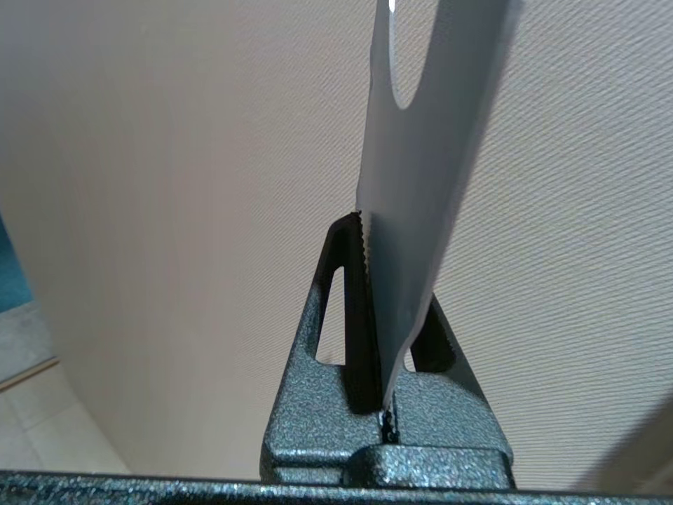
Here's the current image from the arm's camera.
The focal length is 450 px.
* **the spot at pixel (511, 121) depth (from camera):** 0.124 metres.
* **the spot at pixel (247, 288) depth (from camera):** 0.261 metres.
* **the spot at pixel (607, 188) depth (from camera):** 0.115 metres.
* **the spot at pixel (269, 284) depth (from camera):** 0.242 metres.
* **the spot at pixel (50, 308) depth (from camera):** 0.771 metres.
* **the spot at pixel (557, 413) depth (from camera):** 0.152 metres.
